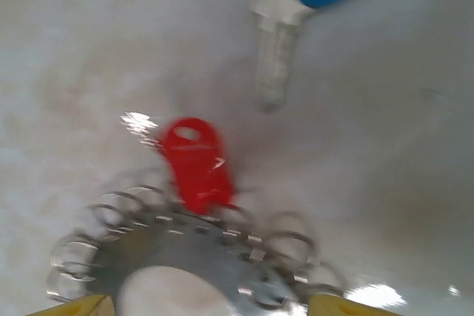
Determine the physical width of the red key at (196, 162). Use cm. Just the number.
2.0

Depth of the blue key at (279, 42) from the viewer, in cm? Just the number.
11.7

